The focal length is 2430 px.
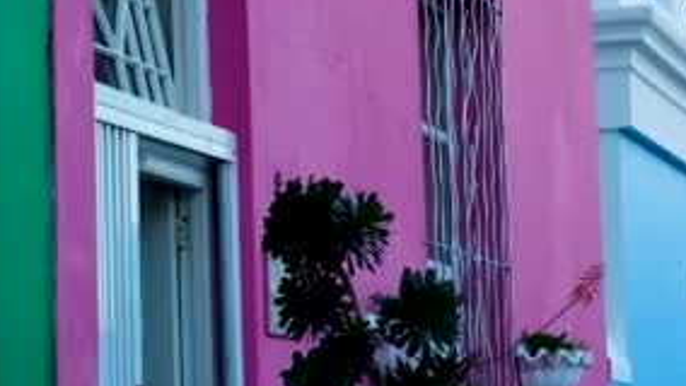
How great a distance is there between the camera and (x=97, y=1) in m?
6.76

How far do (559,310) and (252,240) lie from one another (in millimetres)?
3071

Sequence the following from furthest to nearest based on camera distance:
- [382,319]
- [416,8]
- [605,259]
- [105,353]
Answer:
1. [605,259]
2. [416,8]
3. [105,353]
4. [382,319]

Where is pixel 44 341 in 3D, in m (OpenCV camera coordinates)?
(-0.69, 0.35, 5.67)

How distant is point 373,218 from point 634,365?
693cm

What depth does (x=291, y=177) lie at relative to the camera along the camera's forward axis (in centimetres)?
725

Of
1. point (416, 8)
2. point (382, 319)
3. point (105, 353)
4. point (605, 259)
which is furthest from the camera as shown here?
point (605, 259)

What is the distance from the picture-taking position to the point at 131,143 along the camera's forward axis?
21.6 ft

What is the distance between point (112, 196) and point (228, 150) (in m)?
0.57

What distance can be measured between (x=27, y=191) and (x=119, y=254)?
3.06 feet

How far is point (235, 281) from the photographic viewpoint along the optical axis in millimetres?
7043

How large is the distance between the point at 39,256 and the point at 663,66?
24.8 ft

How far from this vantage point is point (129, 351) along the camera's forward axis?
6.64 m

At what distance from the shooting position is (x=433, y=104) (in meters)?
8.88

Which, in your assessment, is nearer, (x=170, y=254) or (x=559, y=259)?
(x=170, y=254)

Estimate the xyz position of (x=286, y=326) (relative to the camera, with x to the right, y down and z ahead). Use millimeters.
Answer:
(-134, 317, 5749)

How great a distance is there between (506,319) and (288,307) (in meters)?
3.67

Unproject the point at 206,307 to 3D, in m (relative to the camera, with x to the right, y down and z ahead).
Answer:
(-0.39, 0.33, 7.05)

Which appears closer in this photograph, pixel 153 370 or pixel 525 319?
pixel 153 370

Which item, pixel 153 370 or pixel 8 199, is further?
pixel 153 370

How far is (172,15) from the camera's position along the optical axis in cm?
709

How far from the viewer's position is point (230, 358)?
7017 mm

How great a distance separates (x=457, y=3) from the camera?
911 cm
